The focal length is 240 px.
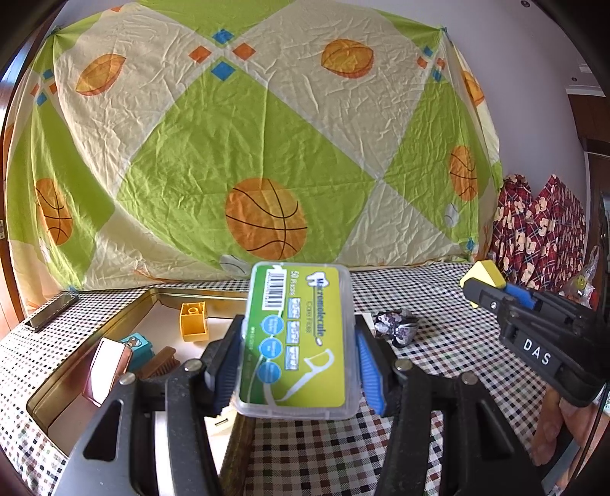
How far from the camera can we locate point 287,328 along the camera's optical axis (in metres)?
0.100

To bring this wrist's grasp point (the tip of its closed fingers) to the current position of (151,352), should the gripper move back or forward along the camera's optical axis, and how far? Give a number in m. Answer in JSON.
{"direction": "forward", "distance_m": 0.081}

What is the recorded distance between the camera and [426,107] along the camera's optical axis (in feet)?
1.414

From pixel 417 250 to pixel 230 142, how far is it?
487 millimetres

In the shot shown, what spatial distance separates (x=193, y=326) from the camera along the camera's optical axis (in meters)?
0.253

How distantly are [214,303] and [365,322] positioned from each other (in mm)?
264

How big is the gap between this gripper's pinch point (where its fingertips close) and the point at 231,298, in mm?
209

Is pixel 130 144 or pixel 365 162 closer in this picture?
pixel 130 144

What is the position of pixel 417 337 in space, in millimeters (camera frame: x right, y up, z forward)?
(165, -106, 281)

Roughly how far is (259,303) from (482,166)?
2.664 feet

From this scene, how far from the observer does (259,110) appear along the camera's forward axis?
36.4 centimetres

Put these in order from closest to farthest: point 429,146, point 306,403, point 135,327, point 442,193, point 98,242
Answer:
point 306,403
point 135,327
point 98,242
point 429,146
point 442,193

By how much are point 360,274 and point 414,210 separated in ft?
0.667

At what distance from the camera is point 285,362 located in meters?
0.091

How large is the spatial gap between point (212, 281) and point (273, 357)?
0.418m

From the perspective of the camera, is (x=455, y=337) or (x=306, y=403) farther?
(x=455, y=337)

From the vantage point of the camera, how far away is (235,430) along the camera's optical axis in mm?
115

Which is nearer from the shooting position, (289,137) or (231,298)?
(231,298)

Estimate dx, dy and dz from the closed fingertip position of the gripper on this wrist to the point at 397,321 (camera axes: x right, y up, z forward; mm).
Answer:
(122, -40, 129)

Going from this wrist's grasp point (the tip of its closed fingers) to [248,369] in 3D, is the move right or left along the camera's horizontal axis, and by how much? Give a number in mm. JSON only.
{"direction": "left", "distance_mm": 21}

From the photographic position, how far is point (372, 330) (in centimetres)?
26.9

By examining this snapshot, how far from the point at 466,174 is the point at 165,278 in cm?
81.2

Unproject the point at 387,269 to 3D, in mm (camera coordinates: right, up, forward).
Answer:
(211, -21, 521)

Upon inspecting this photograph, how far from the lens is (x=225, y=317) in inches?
12.80

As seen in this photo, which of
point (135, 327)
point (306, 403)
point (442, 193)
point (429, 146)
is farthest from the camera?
point (442, 193)

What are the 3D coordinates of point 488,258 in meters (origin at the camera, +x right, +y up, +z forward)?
(0.667, 0.010, 0.618)

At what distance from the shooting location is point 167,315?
305mm
